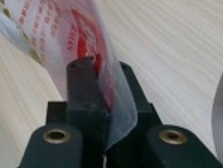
Operator: Guess how far the pouch at pixel (x=38, y=11) is from the lens. (in metres)
Robot: 0.137 metres
Operator: Length of the straight line joining the pouch at pixel (x=38, y=11) and the spot at (x=121, y=27) (metres)?
Robot: 0.246 metres
Operator: Say how far the spot at (x=54, y=90) is from the spot at (x=35, y=164). (in metres)
Robot: 0.276 metres
Operator: Check whether the distance from the camera to the spot at (x=196, y=119) exceeds 0.46 metres. Yes or no?
Robot: no
Operator: How far from the camera would you say the spot at (x=35, y=164) is (metres)?
Robot: 0.064 metres
